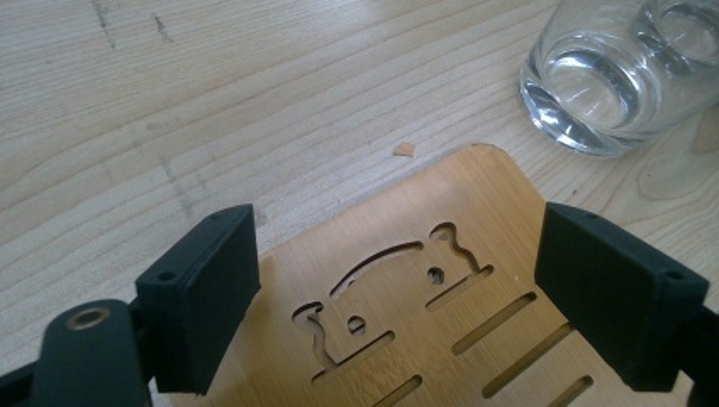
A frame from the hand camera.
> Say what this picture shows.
A robot gripper's two black fingers are over a wooden trivet with cut-out shapes, with a clear glass nearby on a wooden table.
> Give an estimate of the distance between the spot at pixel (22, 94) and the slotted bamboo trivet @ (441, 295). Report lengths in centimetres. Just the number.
17.4
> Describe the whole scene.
A light wooden tabletop with visible grain and a few dark marks fills the view. A bamboo trivet with a cut-out animal face and slots lies at the bottom between two black gripper fingers. Clear glassware stands at the top right.
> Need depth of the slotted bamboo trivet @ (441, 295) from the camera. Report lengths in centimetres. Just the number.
12.5
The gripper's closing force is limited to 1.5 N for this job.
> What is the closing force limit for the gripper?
1.5 N
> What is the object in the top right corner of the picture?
A clear drinking glass.
